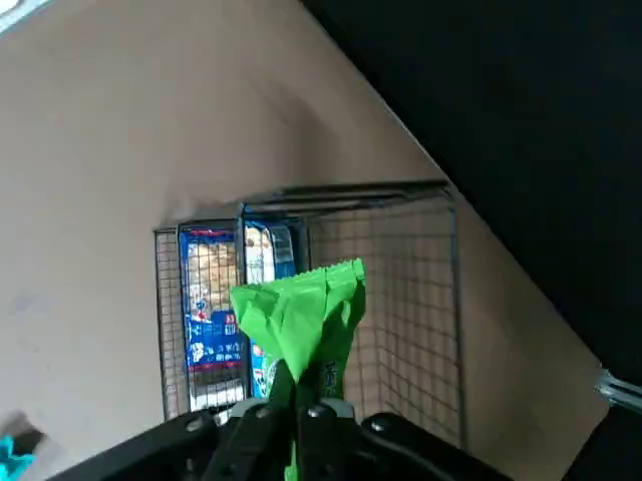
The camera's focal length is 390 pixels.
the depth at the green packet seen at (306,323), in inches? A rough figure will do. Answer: 6 in, roughly.
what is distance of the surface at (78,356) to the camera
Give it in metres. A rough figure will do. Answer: I'd say 0.53 m.
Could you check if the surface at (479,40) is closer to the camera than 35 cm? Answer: no
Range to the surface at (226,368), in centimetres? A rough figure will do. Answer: It's 57 cm away.
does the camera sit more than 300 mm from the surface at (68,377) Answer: yes
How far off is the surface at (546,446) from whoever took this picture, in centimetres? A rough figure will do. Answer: 76 cm, roughly.
